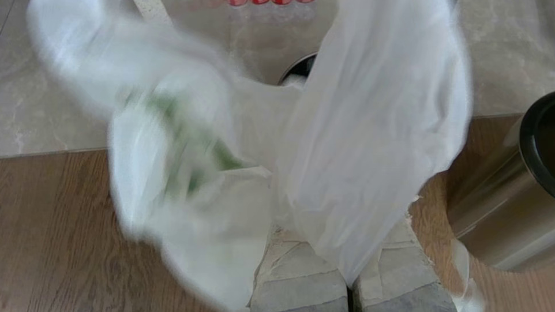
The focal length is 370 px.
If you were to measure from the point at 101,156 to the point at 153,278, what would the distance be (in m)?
0.340

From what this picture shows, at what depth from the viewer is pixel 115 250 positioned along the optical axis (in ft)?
2.711

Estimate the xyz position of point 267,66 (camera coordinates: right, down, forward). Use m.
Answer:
(-0.026, -0.239, 1.011)

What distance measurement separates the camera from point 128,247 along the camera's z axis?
82.6cm

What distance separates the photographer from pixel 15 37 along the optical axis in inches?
46.51

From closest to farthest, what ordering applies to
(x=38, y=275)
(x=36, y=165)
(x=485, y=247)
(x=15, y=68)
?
(x=485, y=247) < (x=38, y=275) < (x=36, y=165) < (x=15, y=68)

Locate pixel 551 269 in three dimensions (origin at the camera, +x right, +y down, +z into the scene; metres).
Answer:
(0.557, 0.231, 0.715)

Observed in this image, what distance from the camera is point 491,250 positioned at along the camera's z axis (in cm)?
67.4

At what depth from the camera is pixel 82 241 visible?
0.845 metres

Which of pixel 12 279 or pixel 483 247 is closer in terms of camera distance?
pixel 483 247

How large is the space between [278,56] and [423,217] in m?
0.562

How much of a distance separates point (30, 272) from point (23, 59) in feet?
2.124

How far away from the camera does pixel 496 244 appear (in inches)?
25.60

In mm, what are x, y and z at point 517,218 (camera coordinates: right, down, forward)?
(378, 98, 562)

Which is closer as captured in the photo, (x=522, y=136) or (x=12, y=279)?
(x=522, y=136)

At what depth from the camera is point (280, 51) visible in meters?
1.030

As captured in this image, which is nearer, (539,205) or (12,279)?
(539,205)

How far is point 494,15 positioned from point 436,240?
0.688 m

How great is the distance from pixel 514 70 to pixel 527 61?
5.0 centimetres

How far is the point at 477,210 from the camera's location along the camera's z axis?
0.652 m

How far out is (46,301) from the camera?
0.798 m

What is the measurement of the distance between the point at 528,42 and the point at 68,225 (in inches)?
48.69

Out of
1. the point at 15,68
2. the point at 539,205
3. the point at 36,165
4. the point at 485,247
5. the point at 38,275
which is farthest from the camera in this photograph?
the point at 15,68
